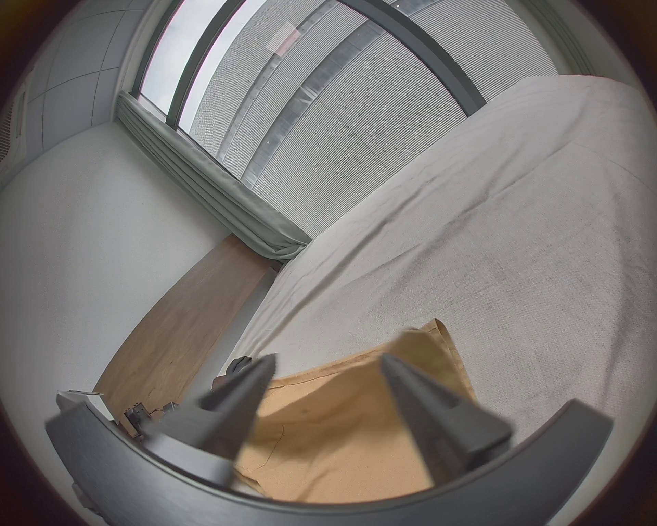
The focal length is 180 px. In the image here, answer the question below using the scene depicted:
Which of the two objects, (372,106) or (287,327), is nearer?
(287,327)

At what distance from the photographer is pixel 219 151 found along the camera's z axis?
3.295 ft

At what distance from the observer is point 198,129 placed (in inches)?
36.37

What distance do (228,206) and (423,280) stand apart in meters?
1.27

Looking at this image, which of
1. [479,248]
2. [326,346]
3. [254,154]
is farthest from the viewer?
[254,154]

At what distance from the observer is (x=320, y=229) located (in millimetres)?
1204

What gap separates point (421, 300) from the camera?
21.6 cm

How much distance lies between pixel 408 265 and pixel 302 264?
0.68 meters

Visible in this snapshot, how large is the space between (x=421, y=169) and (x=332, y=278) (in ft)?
1.66

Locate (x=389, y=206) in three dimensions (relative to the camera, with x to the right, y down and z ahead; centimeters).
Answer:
(19.7, -18.1, 53.2)

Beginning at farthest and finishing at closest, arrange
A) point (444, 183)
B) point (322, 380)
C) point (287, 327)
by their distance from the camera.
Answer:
point (287, 327), point (444, 183), point (322, 380)

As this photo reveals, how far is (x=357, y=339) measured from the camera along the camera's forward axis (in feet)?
0.86

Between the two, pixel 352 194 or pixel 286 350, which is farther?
pixel 352 194

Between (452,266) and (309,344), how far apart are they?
0.30m

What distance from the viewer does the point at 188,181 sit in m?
1.01

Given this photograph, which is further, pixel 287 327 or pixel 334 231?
pixel 334 231

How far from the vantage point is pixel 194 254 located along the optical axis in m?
0.99

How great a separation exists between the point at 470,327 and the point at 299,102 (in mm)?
1201

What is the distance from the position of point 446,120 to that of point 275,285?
1.36 metres

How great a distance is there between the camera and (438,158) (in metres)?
0.49

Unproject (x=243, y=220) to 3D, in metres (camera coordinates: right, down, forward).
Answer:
(-0.587, -0.301, 1.149)

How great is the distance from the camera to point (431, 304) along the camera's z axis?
0.655 ft

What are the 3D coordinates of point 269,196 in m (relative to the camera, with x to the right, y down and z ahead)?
(-0.398, -0.458, 1.139)
